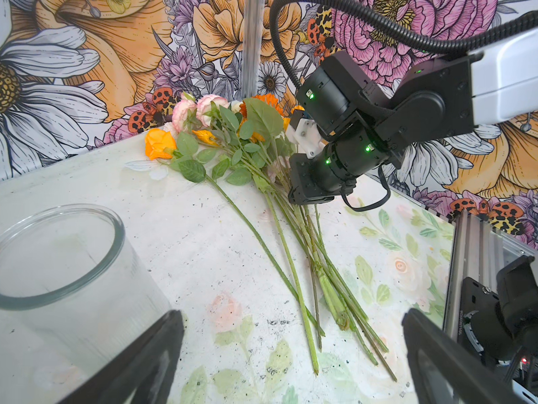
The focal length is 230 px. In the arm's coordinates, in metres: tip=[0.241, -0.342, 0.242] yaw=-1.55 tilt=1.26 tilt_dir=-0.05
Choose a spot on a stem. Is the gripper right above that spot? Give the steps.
Stem: at (300, 296)
Spot straight below the gripper: (253, 395)
Error right in the picture ≈ 0.057 m
Error up in the picture ≈ 0.110 m
Picture right, in the arm's axes = (cos(yaw), sin(yaw)) = (cos(-1.55), sin(-1.55)) = (0.021, -1.000)
Picture up, in the arm's axes = (-sin(yaw), cos(yaw)) = (1.000, 0.021)
Move = error right × picture right + error up × picture up = 0.057 × (0.021, -1.000) + 0.110 × (1.000, 0.021) = (0.111, -0.055) m
Goal = tip + move = (0.241, -0.342) + (0.111, -0.055) = (0.352, -0.397) m
Distance to move = √(0.111² + (-0.055)²) = 0.124 m
Lined up (within 0.02 m)? 0.124 ≥ 0.02, so no
